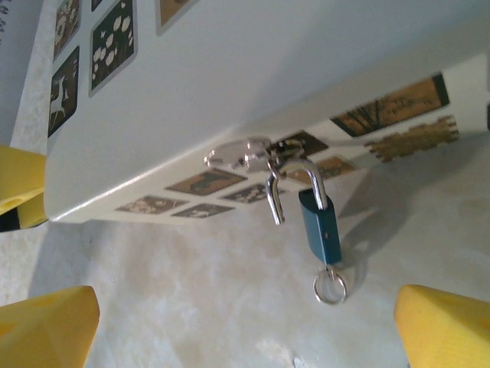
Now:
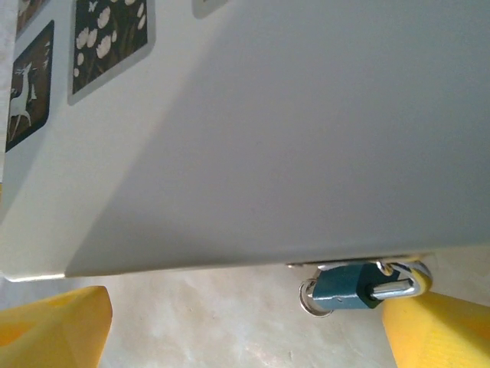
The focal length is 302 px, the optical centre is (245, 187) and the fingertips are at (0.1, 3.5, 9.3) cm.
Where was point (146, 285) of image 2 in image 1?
[148, 238]
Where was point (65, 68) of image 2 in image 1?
[87, 75]
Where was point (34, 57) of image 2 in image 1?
[66, 71]
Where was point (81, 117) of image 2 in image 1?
[97, 103]
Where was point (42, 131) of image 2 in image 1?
[72, 118]
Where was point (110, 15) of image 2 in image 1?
[113, 39]
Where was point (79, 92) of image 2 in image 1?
[95, 88]
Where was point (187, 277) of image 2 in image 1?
[178, 227]
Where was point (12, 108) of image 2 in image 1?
[52, 107]
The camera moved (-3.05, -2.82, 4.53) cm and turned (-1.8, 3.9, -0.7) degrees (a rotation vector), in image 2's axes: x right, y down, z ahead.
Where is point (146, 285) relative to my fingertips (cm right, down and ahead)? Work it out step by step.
Match in image 1: (148, 238)
Lens distortion: small
Corrected for the turn = (148, 238) rotated by (1.8, -3.9, 0.7) degrees = (125, 228)
Parallax in y = 228 - 285 = -57 px
Pixels from centre = 228 - 187 = 41 px
Depth = (focal length * move down - pixels from centre * move ahead) / parallax = (302 * (-2.82) - 41 * 4.53) / (-57) = (-851.64 - 185.73) / (-57) = -1037.37 / (-57) = 18.2 cm
Right of the camera = (x - centre x) * depth / focal length = (146 - 245) * 18.2 / 302 = -6.0 cm
Down from the camera = (y - centre y) * depth / focal length = (285 - 187) * 18.2 / 302 = 5.9 cm
Offset = (right, down, depth) - fingertips = (-6.0, 5.9, 18.2) - (0.1, 3.5, 9.3) = (-6.1, 2.4, 8.9) cm
Between the fingers? no
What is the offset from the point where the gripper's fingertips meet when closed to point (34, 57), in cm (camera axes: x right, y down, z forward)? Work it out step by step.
Match in image 1: (66, 71)
Lens distortion: small
Corrected for the turn = (66, 71) rotated by (1.8, -3.9, 0.7) degrees = (36, 52)
Parallax in y = 52 - 57 = -5 px, too small to triangulate
Depth ~ 10.6 cm
Right of the camera = (x - centre x) * depth / focal length = (34 - 245) * 10.6 / 302 = -7.4 cm
Down from the camera = (y - centre y) * depth / focal length = (57 - 187) * 10.6 / 302 = -4.6 cm
Offset = (right, down, depth) - fingertips = (-7.4, -4.6, 10.6) - (0.1, 3.5, 9.3) = (-7.5, -8.1, 1.3) cm
Between the fingers? no
